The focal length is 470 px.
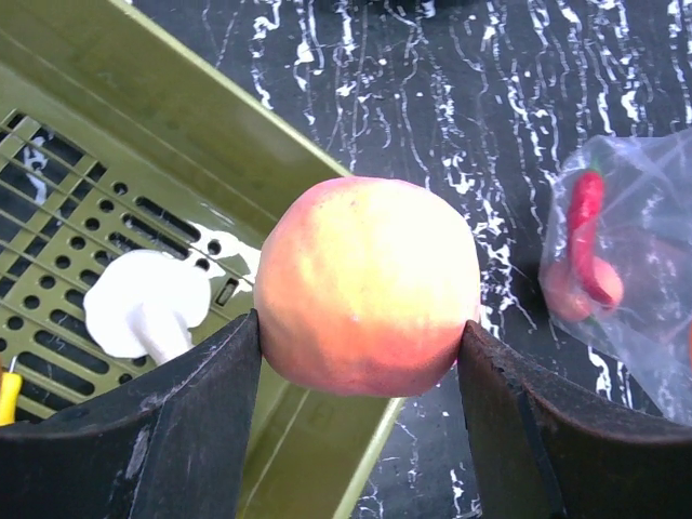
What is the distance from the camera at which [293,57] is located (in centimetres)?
42.4

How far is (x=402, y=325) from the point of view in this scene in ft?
0.393

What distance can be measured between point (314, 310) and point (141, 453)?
5.9cm

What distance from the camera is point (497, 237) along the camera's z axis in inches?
19.08

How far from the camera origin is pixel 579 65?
564 mm

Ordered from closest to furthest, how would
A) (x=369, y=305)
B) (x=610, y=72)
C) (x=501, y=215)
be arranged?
(x=369, y=305)
(x=501, y=215)
(x=610, y=72)

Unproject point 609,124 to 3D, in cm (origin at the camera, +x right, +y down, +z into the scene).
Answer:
(33.2, -17.0, 57.2)

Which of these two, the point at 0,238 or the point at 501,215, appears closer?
the point at 0,238

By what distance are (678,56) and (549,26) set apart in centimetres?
24.7

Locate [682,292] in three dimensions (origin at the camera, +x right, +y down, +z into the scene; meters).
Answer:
(0.251, 0.025, 0.335)

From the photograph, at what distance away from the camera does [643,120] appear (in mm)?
599

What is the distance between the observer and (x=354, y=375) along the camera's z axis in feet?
0.411

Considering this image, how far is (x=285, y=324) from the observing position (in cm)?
12.8

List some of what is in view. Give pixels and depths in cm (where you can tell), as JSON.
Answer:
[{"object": "white mushroom", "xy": [147, 304], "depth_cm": 31.1}, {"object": "basket", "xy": [44, 162], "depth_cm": 32.4}, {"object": "red chili", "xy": [585, 231]}]

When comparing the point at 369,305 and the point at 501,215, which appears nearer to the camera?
the point at 369,305

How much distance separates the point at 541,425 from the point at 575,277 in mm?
383

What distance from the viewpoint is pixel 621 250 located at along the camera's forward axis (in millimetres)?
370

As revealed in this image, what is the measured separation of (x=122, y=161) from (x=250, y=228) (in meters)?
0.101
